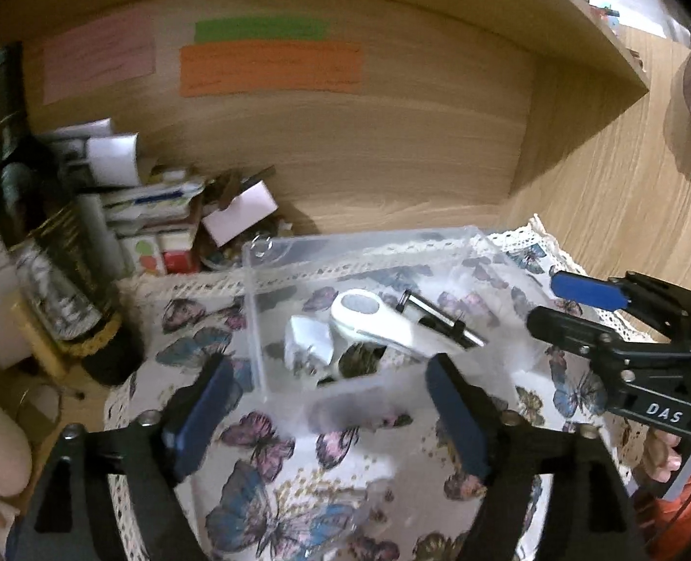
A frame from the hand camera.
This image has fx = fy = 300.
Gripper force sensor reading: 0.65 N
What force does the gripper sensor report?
0.65 N
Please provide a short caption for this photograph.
A clear plastic container holding several small items sits before a robotic gripper.
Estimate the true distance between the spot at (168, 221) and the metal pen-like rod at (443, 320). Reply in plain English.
~26.9 cm
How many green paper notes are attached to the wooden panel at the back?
There is one green paper note on the panel.
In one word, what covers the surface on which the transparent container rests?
Tablecloth
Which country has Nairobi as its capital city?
Nairobi is the capital city of Kenya.
